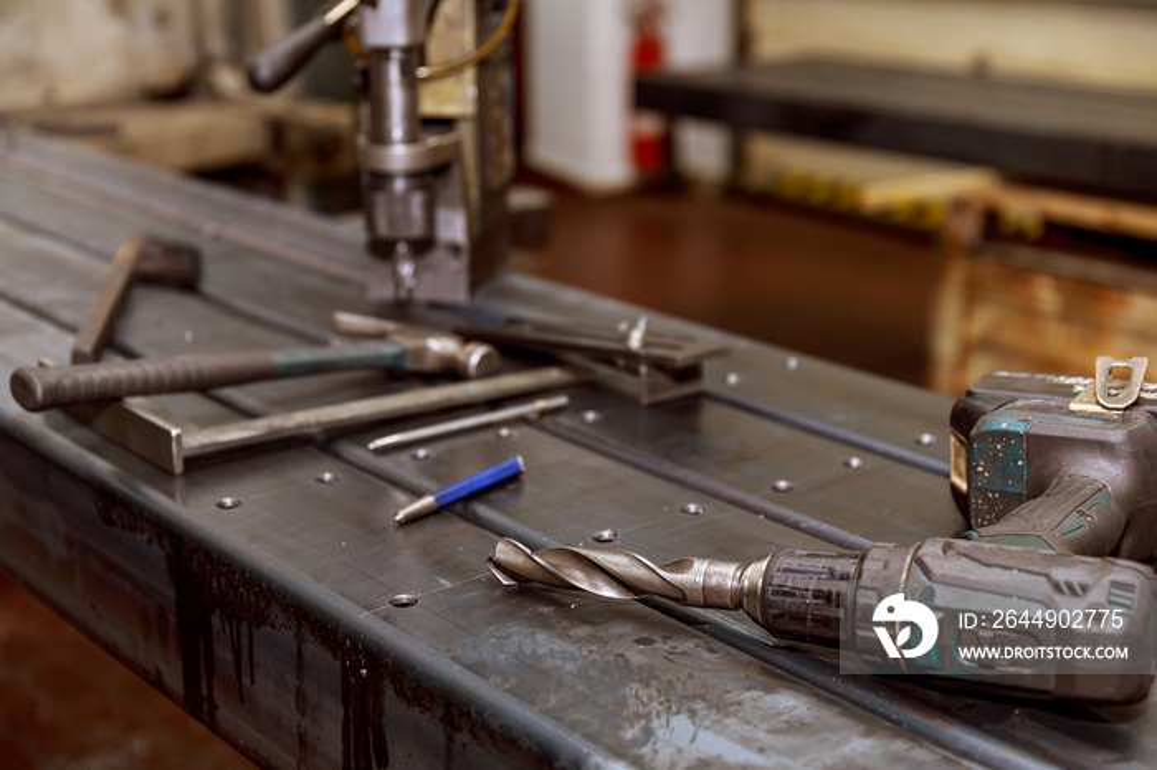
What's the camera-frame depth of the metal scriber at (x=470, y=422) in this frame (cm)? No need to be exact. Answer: 129
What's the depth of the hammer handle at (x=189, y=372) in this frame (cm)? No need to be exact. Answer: 127
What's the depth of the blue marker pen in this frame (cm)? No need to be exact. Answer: 118
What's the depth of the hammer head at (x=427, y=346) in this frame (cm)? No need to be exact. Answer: 137
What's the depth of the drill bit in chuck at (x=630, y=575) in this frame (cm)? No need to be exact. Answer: 104
